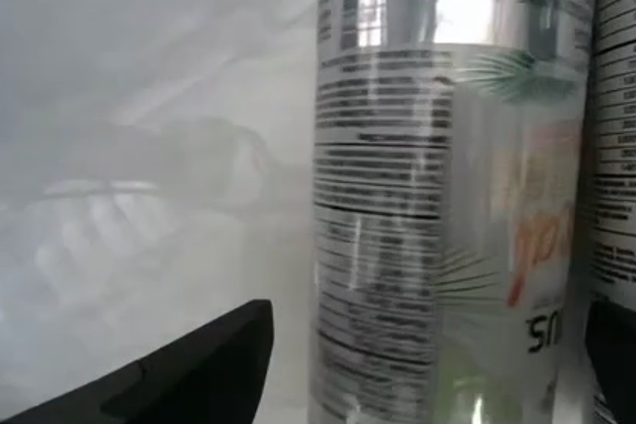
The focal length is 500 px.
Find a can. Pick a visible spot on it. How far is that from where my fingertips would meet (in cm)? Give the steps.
Where the fingertips would meet: at (429, 320), depth ~ 11.0 cm
Can: at (456, 31), depth ~ 7.9 cm
Ahead = object depth - fingertip depth = 7.9 - 11.0 = -3.1 cm
Right of the fingertips ~ 0.1 cm
Down from the fingertips ~ -5.1 cm
Distance = sqrt(ahead**2 + right**2 + down**2) = sqrt((-3.1)**2 + 0.1**2 + (-5.1)**2) = 6.0 cm
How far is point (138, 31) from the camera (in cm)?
13.7
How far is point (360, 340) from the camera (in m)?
0.091
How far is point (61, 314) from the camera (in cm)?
15.0
